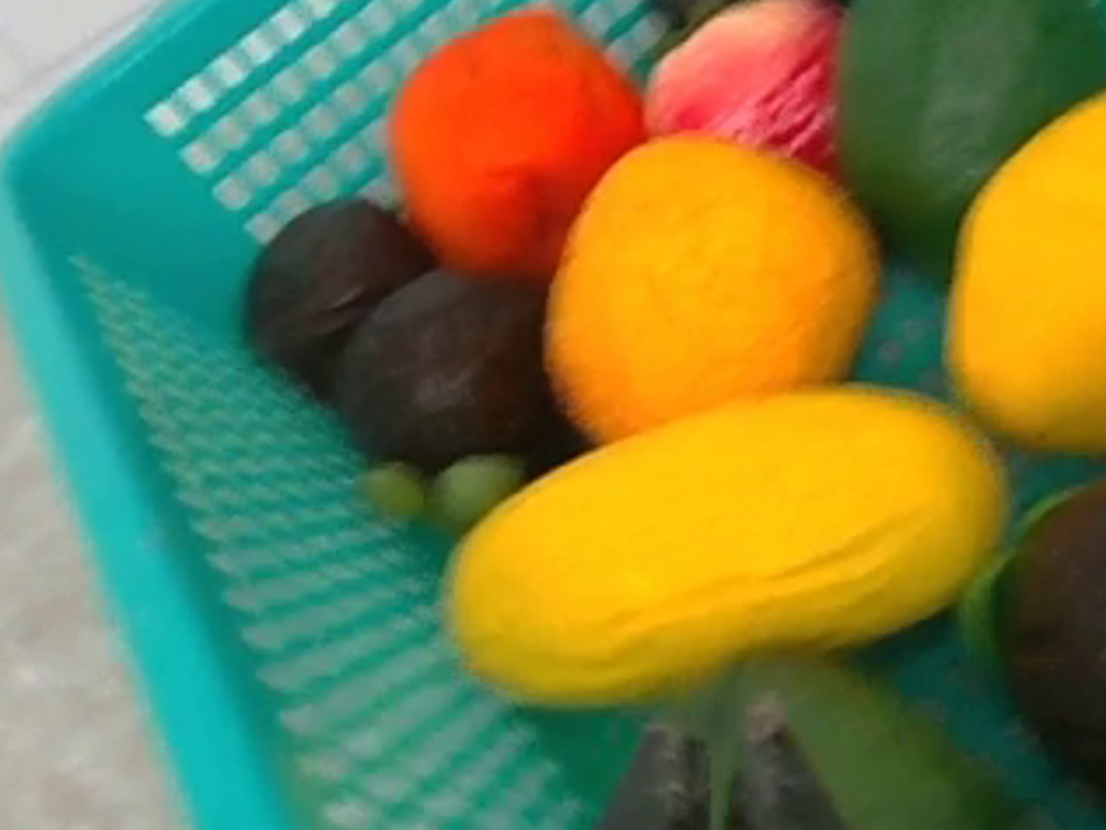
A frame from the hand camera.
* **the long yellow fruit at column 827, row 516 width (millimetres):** 45
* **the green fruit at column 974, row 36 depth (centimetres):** 29.0
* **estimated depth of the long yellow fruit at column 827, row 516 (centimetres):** 24.4
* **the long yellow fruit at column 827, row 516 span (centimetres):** 11.3
